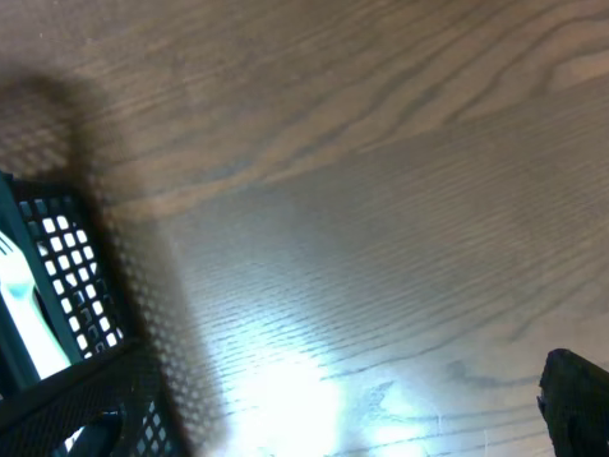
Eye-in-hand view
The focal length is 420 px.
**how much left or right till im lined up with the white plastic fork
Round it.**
10 inches left

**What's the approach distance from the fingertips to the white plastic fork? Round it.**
7 inches

